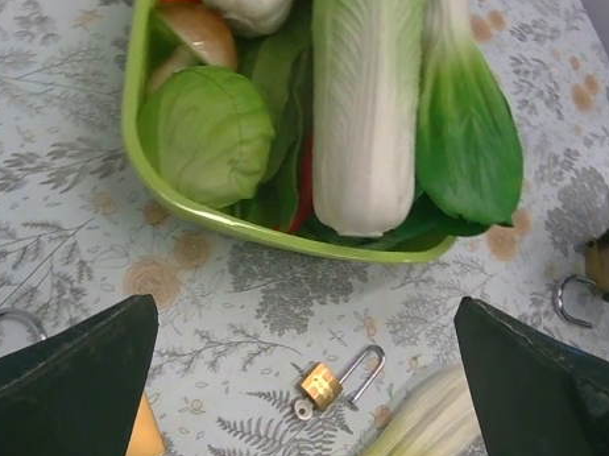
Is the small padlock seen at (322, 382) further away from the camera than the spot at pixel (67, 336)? Yes
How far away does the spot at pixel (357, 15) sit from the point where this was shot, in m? 0.333 m
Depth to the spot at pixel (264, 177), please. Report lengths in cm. 39.2 cm
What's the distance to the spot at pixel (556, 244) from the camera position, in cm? 58.9 cm
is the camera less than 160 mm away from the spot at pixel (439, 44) No
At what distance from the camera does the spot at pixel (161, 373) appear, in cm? 36.4 cm
